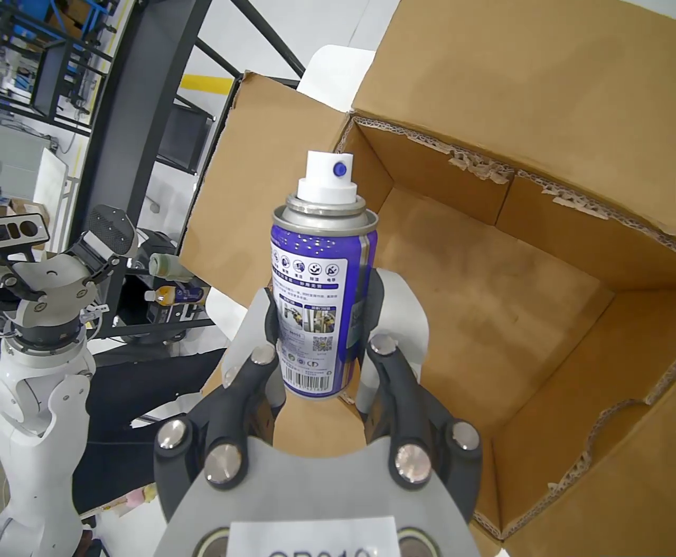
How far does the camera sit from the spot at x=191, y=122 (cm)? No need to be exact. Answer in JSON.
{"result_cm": 133}
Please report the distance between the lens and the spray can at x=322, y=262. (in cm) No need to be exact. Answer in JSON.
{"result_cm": 9}
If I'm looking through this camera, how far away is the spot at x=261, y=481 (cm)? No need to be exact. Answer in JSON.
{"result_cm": 5}
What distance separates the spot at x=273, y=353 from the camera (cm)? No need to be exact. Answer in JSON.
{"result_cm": 9}
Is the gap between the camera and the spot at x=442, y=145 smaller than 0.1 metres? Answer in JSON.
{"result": false}
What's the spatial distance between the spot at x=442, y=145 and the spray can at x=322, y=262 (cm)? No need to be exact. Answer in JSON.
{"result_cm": 18}
